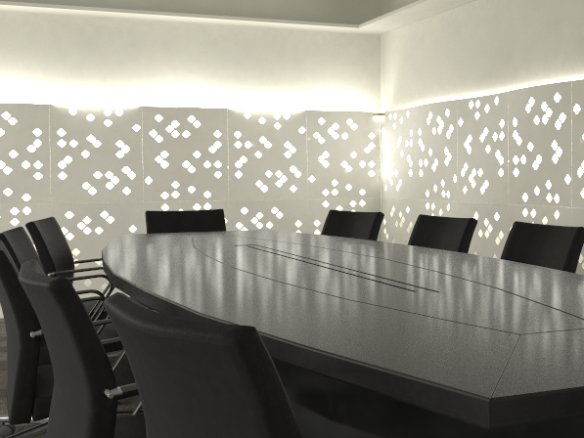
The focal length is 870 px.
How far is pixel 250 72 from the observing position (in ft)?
21.0

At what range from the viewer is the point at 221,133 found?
20.4ft

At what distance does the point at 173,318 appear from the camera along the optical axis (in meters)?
1.18

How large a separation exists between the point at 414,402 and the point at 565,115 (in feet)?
11.5

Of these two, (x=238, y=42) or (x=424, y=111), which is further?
(x=238, y=42)

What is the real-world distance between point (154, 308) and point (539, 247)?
5.05 ft

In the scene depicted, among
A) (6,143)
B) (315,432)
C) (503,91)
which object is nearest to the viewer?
(315,432)

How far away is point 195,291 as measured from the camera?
2142 mm

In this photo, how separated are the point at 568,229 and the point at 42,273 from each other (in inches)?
70.3

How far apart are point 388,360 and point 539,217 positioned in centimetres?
357

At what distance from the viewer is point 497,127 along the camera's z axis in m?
5.03

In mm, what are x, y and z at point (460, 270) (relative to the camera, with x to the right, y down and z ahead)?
(491, 150, 2505)

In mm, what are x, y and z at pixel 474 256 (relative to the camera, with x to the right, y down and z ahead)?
(620, 128, 2905)

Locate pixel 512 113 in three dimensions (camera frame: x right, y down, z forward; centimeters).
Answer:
(126, -60, 486)

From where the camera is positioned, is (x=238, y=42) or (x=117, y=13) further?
(x=238, y=42)

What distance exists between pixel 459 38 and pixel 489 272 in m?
3.42

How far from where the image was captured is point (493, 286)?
2.13 m

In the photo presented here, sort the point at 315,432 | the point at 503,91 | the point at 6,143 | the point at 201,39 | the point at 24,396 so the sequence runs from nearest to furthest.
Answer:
the point at 315,432
the point at 24,396
the point at 503,91
the point at 6,143
the point at 201,39

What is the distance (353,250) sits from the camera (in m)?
3.20

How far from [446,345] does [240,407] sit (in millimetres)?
442

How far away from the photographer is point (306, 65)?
6534mm

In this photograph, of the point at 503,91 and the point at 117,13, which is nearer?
the point at 503,91

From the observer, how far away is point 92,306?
3777 mm
